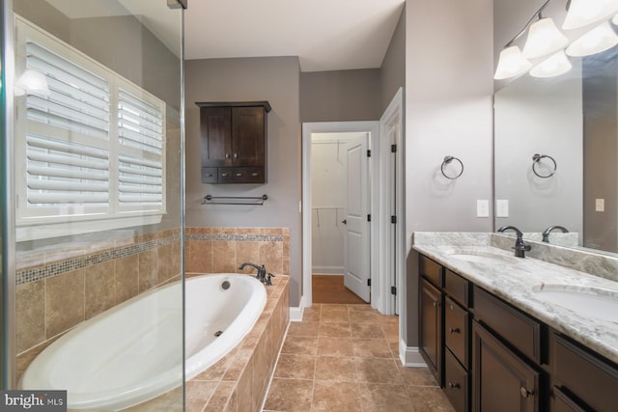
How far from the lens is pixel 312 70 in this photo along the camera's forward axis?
2.83 metres

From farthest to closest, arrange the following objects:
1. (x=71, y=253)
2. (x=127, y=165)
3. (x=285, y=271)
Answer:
(x=285, y=271)
(x=127, y=165)
(x=71, y=253)

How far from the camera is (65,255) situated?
1.19 meters

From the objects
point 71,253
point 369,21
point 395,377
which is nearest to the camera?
point 71,253

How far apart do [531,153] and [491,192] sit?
35 cm

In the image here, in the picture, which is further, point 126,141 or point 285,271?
point 285,271

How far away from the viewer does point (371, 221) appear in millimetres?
2844

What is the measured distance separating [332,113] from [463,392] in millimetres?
2580

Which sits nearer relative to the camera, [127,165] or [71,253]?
[71,253]

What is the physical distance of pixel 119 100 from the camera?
55.1 inches

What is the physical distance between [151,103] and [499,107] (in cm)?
230

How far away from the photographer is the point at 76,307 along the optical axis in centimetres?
126

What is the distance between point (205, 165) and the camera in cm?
243

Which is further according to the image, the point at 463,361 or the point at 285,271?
the point at 285,271

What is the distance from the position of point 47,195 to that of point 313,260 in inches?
137

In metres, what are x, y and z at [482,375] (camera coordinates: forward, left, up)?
(1.08, -0.75, -0.73)

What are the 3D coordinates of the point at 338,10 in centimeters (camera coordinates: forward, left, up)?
(192, -23, 151)

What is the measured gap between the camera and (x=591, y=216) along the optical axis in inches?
46.0

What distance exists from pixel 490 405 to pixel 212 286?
2024mm

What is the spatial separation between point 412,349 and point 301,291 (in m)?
1.23

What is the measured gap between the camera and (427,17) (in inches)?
71.6

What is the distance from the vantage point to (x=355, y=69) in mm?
2809

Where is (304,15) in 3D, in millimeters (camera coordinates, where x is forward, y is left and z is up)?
(1987, 35, 1512)
